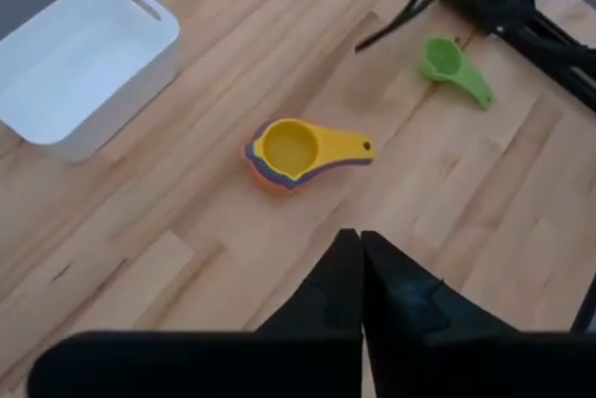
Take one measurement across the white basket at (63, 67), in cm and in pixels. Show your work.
Real size ≈ 14.7 cm
Edge pixels: (32, 17), (129, 119)
Apparent size = √((129 − 32)² + (119 − 17)²) = 141 px
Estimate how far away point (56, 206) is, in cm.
45.4
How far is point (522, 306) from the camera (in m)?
0.537
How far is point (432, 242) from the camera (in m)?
0.536
